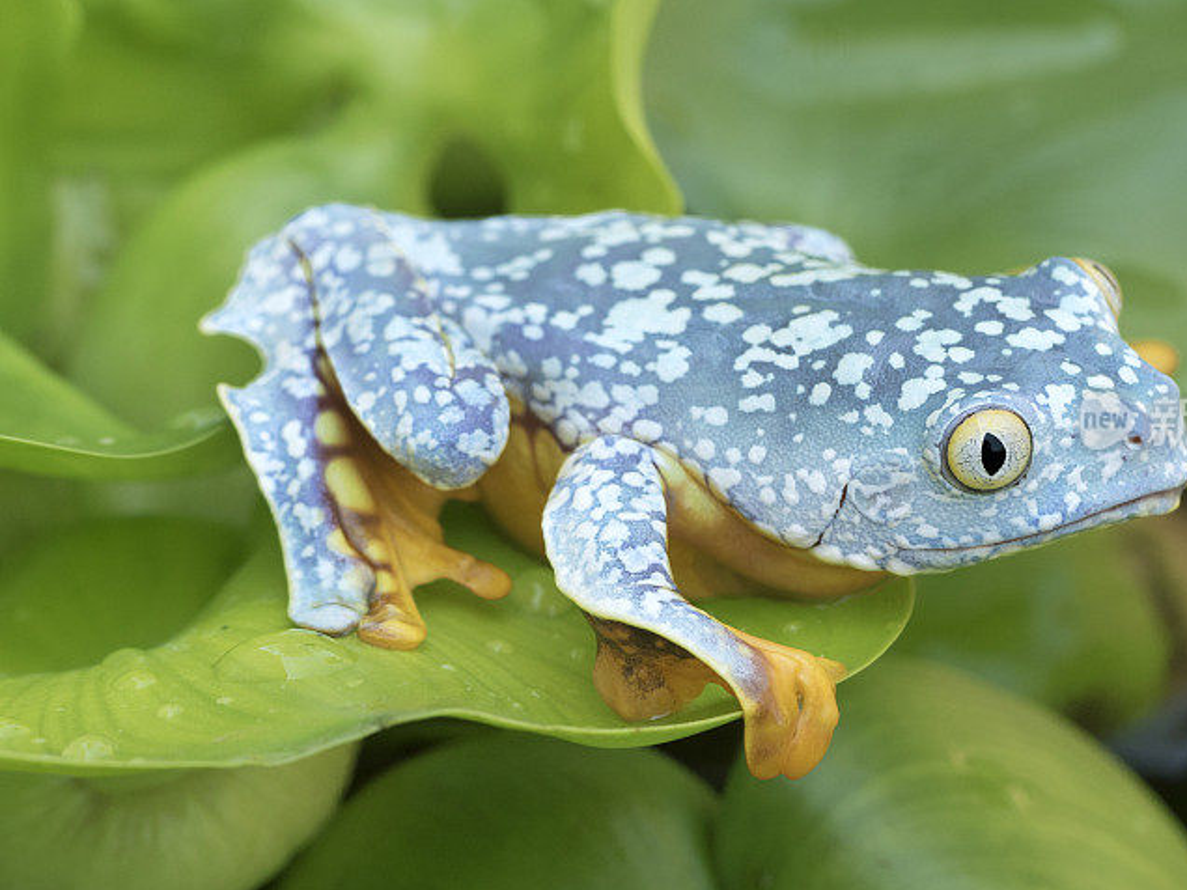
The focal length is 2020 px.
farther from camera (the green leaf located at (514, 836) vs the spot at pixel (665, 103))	spot at pixel (665, 103)
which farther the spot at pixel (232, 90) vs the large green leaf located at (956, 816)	spot at pixel (232, 90)
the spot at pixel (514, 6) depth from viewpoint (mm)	156
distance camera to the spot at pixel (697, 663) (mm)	110
